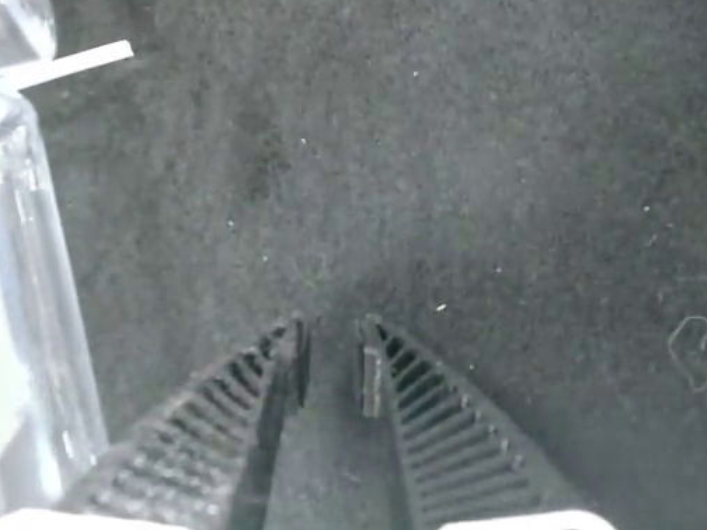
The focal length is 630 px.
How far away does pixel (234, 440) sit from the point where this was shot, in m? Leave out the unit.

0.092

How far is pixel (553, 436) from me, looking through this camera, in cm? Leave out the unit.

15.1

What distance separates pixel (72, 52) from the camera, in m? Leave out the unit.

0.156

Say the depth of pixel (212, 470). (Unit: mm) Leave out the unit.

86

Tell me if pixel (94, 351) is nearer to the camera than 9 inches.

Yep

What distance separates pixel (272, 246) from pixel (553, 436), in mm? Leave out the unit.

82

